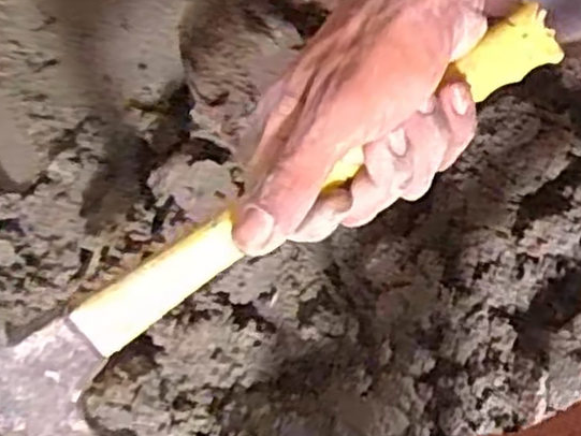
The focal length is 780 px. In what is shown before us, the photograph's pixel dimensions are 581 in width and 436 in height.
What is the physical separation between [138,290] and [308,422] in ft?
0.48

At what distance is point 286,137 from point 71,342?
110mm

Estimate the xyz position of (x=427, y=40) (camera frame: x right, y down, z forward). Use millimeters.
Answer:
(52, -68, 293)

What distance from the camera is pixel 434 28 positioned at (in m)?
0.29

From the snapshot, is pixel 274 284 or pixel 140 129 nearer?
pixel 274 284

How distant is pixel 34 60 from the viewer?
1.714 ft

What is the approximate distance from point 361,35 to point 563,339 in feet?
0.67

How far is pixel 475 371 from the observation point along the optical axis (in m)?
0.41

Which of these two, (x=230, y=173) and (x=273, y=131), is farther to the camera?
(x=230, y=173)

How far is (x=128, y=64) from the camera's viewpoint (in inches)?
20.17

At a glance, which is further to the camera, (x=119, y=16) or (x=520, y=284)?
(x=119, y=16)

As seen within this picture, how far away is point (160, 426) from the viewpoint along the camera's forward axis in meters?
0.45

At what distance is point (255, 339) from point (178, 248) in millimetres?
127

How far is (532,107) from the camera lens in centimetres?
39.9

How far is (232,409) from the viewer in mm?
442

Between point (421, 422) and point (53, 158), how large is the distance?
273mm

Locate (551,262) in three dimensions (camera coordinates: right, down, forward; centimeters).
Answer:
(14.6, 2.6, 42.5)

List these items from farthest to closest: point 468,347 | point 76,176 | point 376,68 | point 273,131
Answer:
1. point 76,176
2. point 468,347
3. point 273,131
4. point 376,68

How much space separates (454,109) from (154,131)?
0.23 meters

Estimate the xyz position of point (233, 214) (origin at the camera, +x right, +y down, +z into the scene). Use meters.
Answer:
(-0.021, -0.002, 0.321)

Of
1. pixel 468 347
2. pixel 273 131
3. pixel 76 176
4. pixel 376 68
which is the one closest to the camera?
pixel 376 68

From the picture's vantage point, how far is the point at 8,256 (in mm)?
499

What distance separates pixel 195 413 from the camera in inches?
17.73
